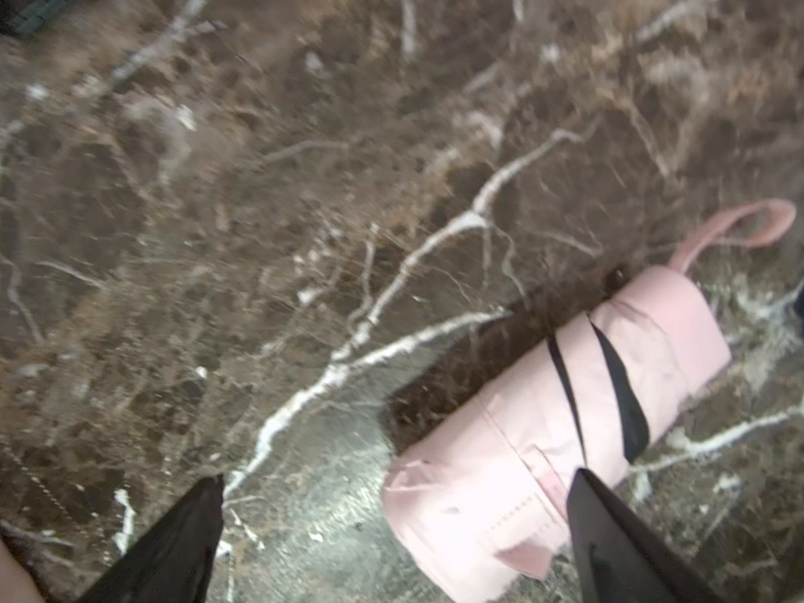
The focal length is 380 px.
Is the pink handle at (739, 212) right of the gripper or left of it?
Right.
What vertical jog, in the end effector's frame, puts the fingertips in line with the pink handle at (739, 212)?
4cm up.
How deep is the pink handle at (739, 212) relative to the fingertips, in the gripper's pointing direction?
10cm.
